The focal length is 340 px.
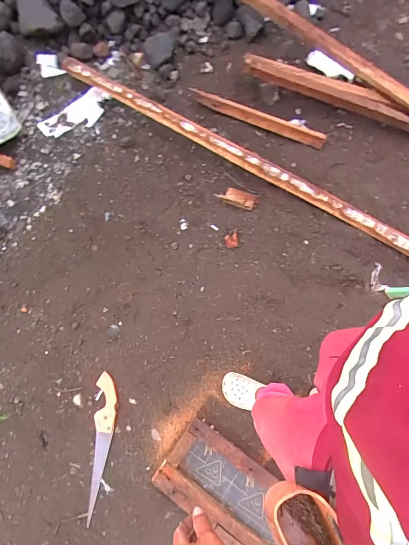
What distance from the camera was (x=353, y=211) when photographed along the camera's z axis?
133.3 centimetres

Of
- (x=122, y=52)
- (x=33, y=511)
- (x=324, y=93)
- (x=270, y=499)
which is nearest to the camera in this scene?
(x=270, y=499)

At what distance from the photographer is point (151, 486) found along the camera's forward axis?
1.086 metres

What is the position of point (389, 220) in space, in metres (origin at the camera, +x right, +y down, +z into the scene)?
(0.702, -0.190, 1.365)

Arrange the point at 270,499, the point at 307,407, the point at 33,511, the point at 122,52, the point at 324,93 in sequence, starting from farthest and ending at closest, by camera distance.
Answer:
the point at 122,52 → the point at 324,93 → the point at 33,511 → the point at 307,407 → the point at 270,499

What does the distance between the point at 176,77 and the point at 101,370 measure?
53.37 inches

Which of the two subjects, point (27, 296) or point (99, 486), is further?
point (27, 296)

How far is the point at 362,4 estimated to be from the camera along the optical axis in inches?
63.10

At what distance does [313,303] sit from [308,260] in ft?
0.534

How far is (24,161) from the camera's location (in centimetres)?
146.0

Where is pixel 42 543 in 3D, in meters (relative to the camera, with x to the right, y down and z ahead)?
(-0.520, 0.872, 0.986)

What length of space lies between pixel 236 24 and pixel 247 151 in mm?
643

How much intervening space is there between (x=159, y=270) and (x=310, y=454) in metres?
0.954

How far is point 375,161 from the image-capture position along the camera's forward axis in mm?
1467

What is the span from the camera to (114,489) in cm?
107.4

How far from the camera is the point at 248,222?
55.47 inches

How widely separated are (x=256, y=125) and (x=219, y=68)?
33.5cm

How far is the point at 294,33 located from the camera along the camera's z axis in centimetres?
153.7

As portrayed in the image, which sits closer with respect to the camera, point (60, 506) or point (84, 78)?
point (60, 506)

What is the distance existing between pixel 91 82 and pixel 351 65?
1079 millimetres

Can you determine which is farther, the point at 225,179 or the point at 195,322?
the point at 225,179

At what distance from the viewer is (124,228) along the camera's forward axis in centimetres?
141.0

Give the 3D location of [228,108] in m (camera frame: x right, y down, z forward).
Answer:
(0.096, -0.701, 1.532)
